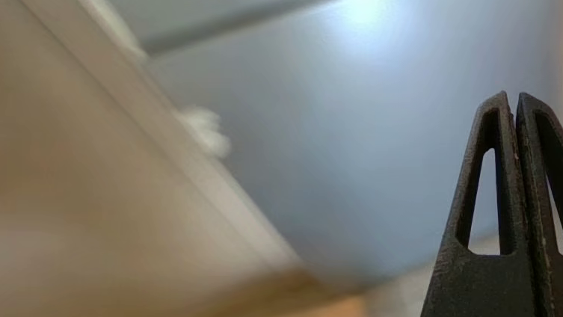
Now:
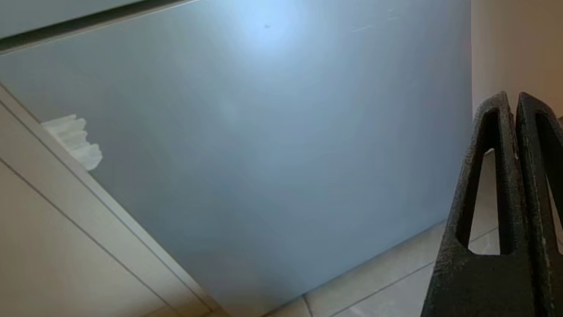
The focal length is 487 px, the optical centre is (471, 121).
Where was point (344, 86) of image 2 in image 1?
[439, 86]
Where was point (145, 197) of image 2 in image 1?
[261, 180]
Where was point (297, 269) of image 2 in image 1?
[386, 253]
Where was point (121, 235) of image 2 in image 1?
[240, 210]
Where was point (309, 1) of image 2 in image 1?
[411, 8]
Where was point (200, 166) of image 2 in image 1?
[307, 155]
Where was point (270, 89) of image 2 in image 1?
[371, 88]
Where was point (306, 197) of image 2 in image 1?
[399, 188]
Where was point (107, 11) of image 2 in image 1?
[238, 18]
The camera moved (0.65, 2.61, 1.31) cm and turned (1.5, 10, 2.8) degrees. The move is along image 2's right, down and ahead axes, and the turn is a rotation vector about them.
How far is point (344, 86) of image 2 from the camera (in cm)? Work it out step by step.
In image 1: (439, 86)
Lens distortion: small
Corrected for the turn = (439, 86) rotated by (-1.5, -10, -2.8) degrees = (350, 102)
Disparity in y = 102 − 86 = 16 px
Pixels from centre = 102 − 121 = -19 px
Depth = (focal length × move down − pixels from centre × move ahead) ÷ disparity = (487 × 2.61 − (-19) × 1.31) ÷ 16 = (1271.07 − (-24.89)) ÷ 16 = 1295.96 ÷ 16 = 81.0 cm
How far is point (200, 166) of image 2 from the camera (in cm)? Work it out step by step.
In image 1: (307, 155)
Lens distortion: small
Corrected for the turn = (307, 155) rotated by (-1.5, -10, -2.8) degrees = (207, 182)
Disparity in y = 182 − 166 = 16 px
Pixels from centre = 182 − 121 = 61 px
Depth = (focal length × move down − pixels from centre × move ahead) ÷ disparity = (487 × 2.61 − 61 × 1.31) ÷ 16 = (1271.07 − 79.91) ÷ 16 = 1191.16 ÷ 16 = 74.4 cm
